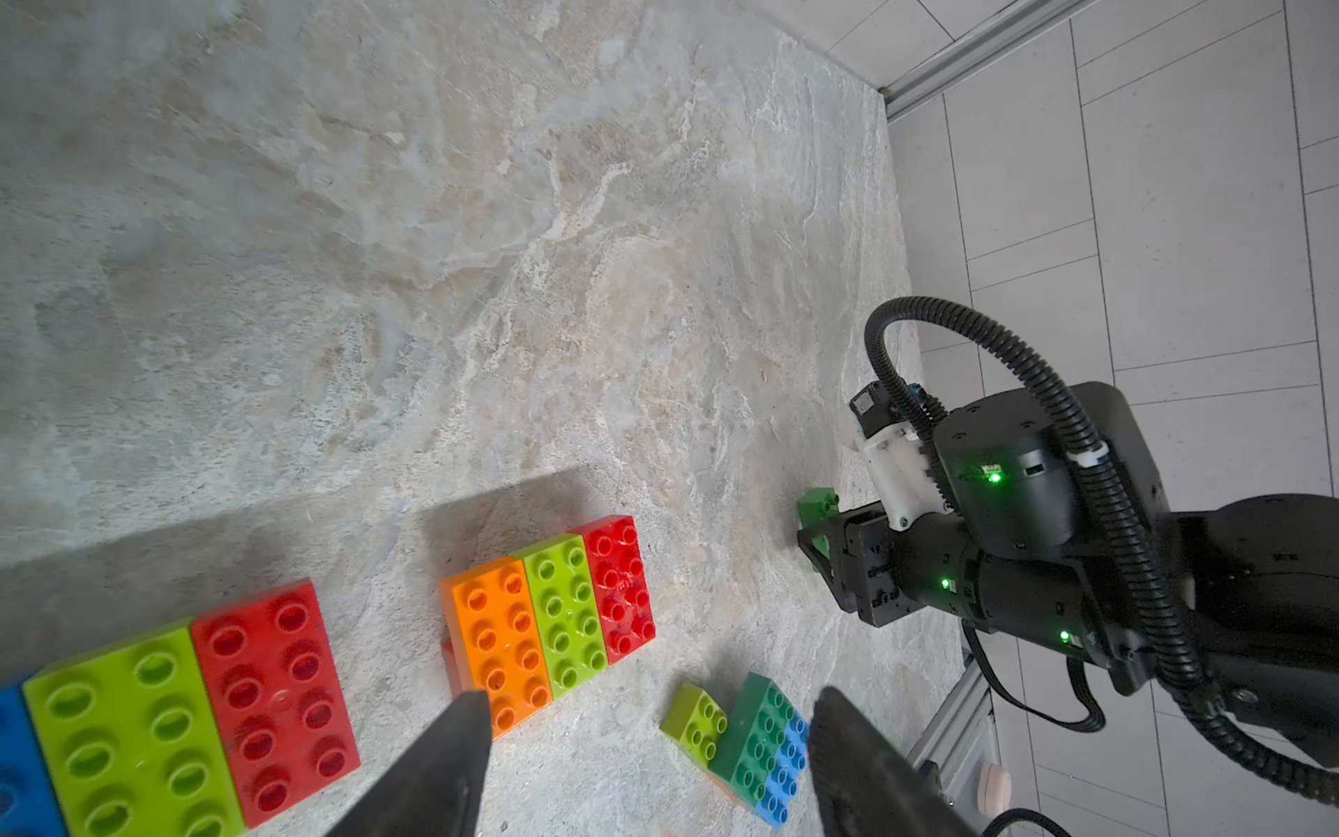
The green brick at pixel (555, 559) is where the lego block at pixel (262, 643) has to end up. Which way does it move, left or right?
=> right
Is the width of the green brick at pixel (555, 559) over 7 cm?
=> no
